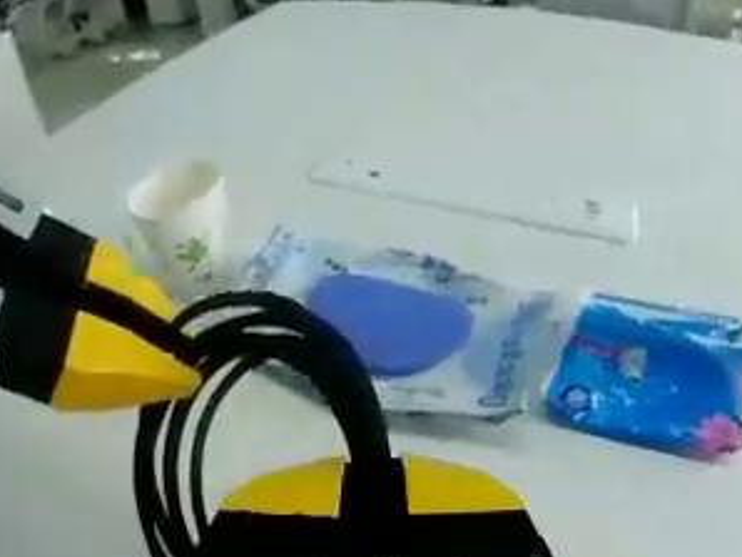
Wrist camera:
What is the longest dimension of the paper cup? A rough figure will do.
about 0.10 m
Depth to the blue tissue pack at (648, 374), please. A rough figure will do.
about 0.27 m
Please tell me the depth of the paper cup as seen from the camera. A rough figure will do.
about 0.36 m
